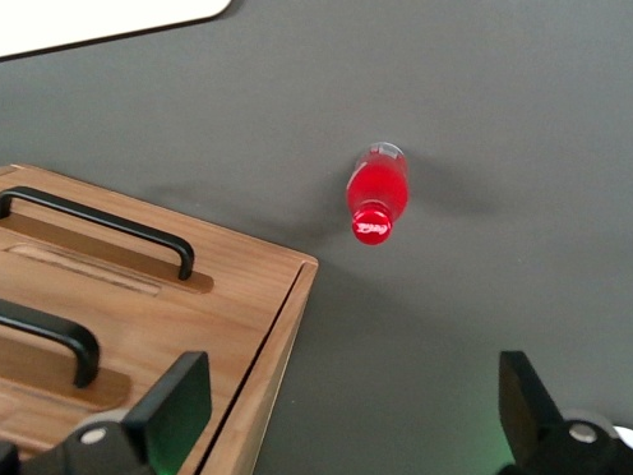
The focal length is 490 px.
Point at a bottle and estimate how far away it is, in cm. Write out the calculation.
Pixel: (378, 193)
Edge pixels: (346, 194), (409, 194)
Apparent size = 409 − 346 = 63 px
Physical size ≈ 5.2 cm
Depth = focal length × physical size ÷ apparent size = 490 × 5.2 ÷ 63 = 40.4 cm
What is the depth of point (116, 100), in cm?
50.3
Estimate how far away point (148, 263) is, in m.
0.413
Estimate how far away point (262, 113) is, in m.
0.504
